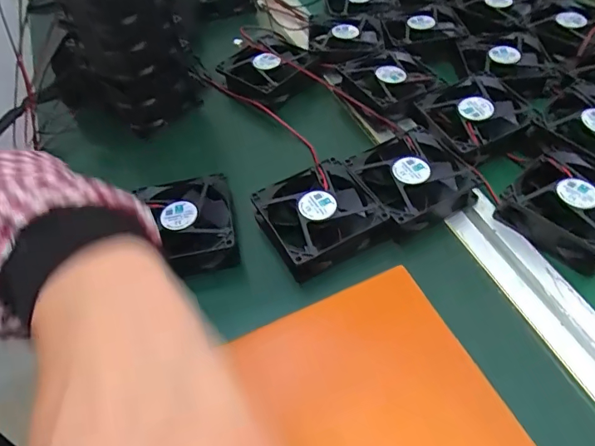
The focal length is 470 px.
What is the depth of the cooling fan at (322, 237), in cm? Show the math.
Endpoints: (272, 243), (367, 192)
True size: about 8.4 cm
Apparent size = sqrt((367 - 272)^2 + (243 - 192)^2) = 108 px
Depth = focal length * true size / apparent size = 470 * 8.4 / 108 = 36.6 cm
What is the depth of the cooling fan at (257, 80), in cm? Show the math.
Endpoints: (216, 67), (316, 67)
True size: about 10.3 cm
Apparent size = 316 - 216 = 100 px
Depth = focal length * true size / apparent size = 470 * 10.3 / 100 = 48.4 cm
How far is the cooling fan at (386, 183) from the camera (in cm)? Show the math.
Endpoints: (384, 142), (451, 215)
True size: about 8.0 cm
Apparent size = sqrt((451 - 384)^2 + (215 - 142)^2) = 99 px
Depth = focal length * true size / apparent size = 470 * 8.0 / 99 = 38.0 cm
